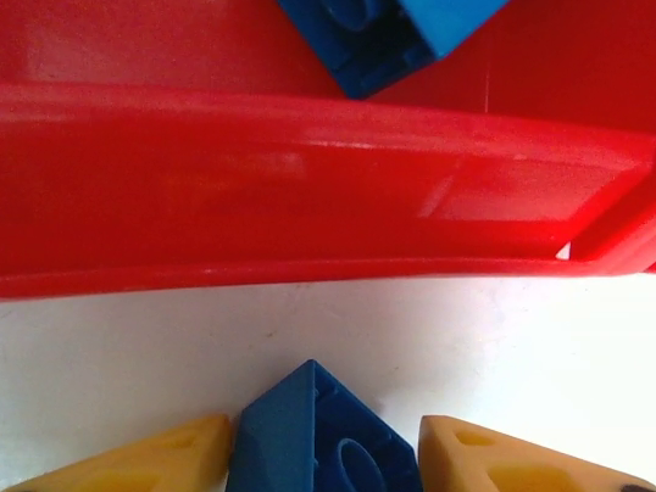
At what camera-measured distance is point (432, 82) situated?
3.81 inches

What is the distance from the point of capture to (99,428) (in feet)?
0.28

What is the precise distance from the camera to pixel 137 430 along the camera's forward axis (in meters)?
0.09

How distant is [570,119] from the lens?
8.3 centimetres

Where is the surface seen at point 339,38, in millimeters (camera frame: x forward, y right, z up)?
(82, 2, 35)

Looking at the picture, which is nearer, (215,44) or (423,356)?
(215,44)

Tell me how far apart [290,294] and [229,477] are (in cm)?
3.5

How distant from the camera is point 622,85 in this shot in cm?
7.4

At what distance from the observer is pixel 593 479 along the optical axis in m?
0.07

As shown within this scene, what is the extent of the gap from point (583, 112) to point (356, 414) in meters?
0.07

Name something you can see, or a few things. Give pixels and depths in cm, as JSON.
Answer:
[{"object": "red wall", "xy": [293, 178], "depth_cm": 5.1}, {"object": "blue lego", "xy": [329, 471], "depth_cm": 7.5}]

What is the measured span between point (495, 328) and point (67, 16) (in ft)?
0.34

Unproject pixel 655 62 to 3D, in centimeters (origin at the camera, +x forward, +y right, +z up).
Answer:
(7.0, 4.7, 2.6)

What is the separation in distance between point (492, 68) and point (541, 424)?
0.282 feet

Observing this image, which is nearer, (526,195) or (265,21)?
(526,195)

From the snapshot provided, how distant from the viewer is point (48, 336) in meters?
0.08

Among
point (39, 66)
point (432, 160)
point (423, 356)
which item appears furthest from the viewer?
point (423, 356)

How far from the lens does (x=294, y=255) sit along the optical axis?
60 millimetres
